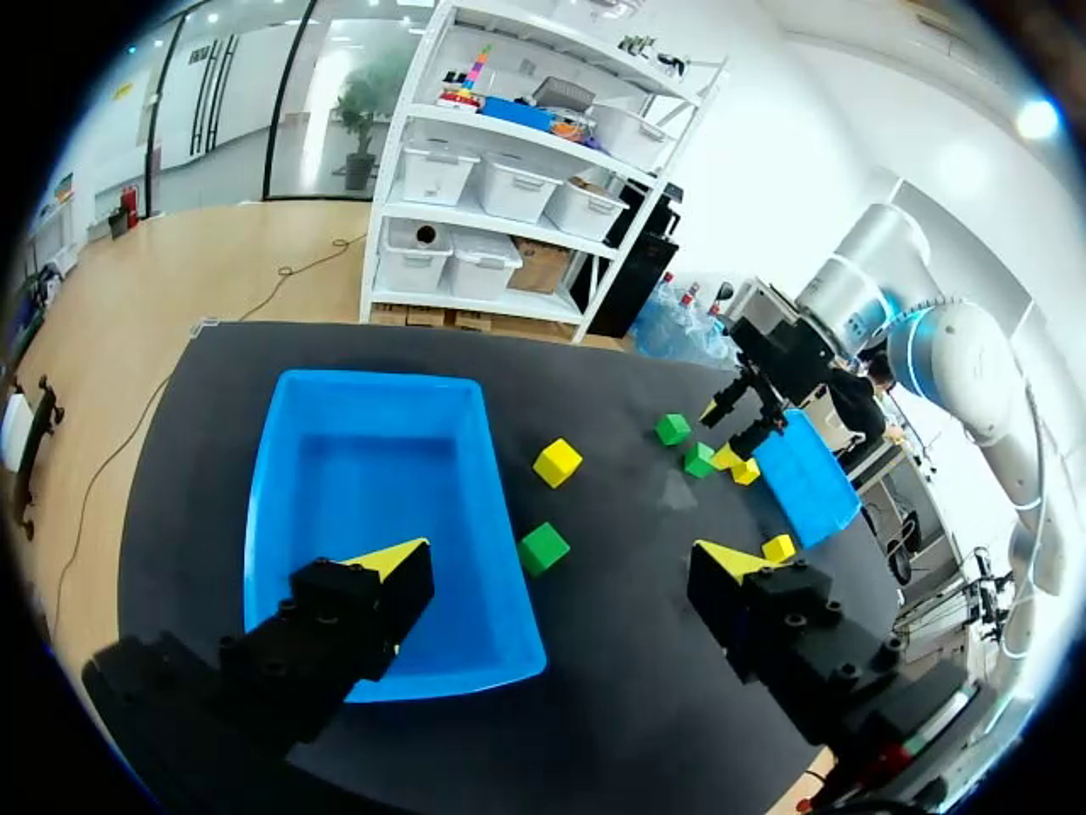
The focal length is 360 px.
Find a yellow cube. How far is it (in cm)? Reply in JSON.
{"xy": [560, 459], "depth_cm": 33.0}
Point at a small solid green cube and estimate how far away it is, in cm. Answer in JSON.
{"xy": [699, 457], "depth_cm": 42.1}
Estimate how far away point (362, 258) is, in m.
1.666
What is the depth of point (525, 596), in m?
0.192
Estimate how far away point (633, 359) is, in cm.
57.2
